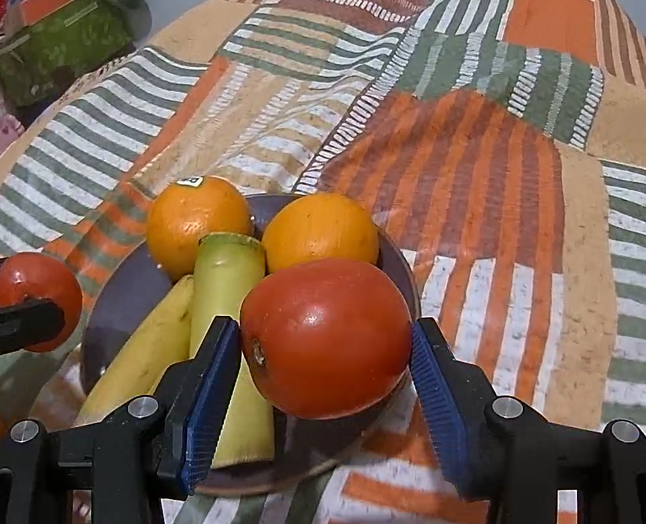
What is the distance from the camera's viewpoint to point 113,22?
49.52 inches

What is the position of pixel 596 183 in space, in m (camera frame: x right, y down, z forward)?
(0.193, -0.051, 0.242)

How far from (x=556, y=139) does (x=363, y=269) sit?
0.305 metres

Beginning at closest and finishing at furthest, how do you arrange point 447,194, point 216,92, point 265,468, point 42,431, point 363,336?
point 42,431, point 363,336, point 265,468, point 447,194, point 216,92

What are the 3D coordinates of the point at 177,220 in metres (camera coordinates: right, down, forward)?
(-0.081, -0.022, 0.221)

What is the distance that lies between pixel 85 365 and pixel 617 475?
24.0 cm

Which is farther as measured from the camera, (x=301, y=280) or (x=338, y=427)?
(x=338, y=427)

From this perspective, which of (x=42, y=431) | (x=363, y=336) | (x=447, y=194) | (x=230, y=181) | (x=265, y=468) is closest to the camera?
(x=42, y=431)

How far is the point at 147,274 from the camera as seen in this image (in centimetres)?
25.3

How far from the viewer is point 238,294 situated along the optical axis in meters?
0.183

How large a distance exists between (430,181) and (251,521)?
230 millimetres

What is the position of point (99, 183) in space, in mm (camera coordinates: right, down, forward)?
(-209, -70, 342)

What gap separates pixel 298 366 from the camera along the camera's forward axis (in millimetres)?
102

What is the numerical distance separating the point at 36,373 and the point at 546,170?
1.235 ft

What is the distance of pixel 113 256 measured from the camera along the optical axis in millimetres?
287

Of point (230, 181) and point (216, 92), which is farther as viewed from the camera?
point (216, 92)

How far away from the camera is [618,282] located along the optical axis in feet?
0.646

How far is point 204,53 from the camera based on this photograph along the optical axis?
415 mm

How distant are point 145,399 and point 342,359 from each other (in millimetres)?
48

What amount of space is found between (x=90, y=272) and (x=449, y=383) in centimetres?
28.1

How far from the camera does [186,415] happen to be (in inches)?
3.04

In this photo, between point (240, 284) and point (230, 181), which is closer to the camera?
point (240, 284)

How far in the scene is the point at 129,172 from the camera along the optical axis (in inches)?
13.74
